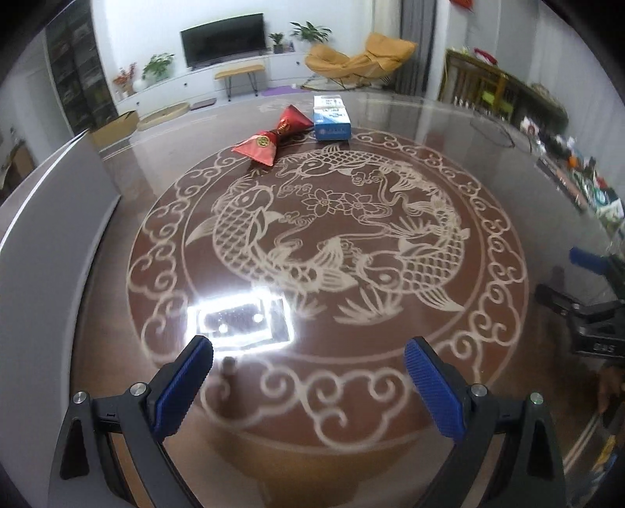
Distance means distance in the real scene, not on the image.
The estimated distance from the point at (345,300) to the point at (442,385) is 8.1 centimeters.
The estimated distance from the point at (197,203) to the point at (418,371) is 21.2 centimeters.
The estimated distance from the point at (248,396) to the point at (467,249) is 18.9 centimeters.
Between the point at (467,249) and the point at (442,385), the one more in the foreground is the point at (442,385).
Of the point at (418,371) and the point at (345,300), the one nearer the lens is the point at (418,371).
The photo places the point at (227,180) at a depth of 21.5 centimeters.
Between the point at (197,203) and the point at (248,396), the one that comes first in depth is the point at (248,396).
